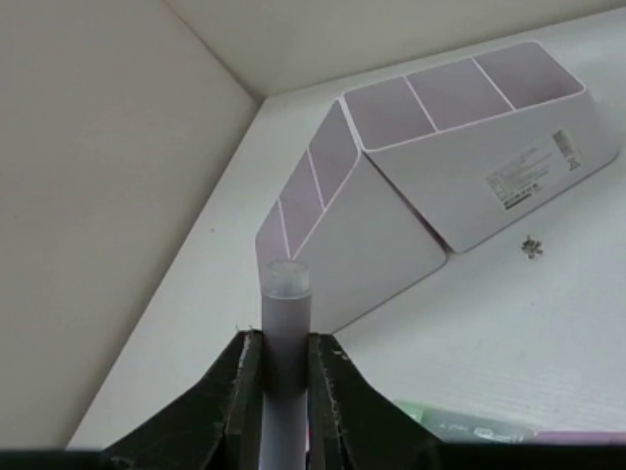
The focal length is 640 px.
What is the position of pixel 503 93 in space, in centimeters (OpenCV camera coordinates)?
(13.5, -10.1, 46.6)

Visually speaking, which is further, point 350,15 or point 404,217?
point 350,15

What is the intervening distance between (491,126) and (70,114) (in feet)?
1.668

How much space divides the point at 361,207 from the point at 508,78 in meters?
0.152

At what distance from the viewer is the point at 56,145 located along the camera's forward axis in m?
0.731

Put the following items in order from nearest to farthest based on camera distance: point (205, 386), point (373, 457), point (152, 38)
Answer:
point (373, 457) < point (205, 386) < point (152, 38)

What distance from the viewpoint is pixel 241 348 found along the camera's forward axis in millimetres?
130

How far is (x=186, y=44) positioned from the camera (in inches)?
33.99

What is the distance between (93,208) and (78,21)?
0.727 feet

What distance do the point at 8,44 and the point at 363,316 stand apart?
1.612 ft

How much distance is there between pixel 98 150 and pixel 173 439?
0.741 metres

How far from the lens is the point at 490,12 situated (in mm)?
656

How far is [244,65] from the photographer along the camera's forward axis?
2.942ft

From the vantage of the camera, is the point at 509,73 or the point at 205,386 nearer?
the point at 205,386

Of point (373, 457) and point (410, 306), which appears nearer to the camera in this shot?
point (373, 457)

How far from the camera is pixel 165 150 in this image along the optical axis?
0.838 metres

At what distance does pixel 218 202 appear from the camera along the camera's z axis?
842 millimetres

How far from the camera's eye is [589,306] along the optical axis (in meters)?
0.427

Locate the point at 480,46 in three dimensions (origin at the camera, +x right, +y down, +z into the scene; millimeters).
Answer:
(175, -198, 687)

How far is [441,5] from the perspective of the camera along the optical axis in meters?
0.673

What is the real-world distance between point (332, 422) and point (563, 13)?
24.60 inches

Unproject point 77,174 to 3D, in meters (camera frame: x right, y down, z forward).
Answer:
(-0.280, -0.071, 0.751)

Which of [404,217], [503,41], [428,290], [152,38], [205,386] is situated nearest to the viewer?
[205,386]
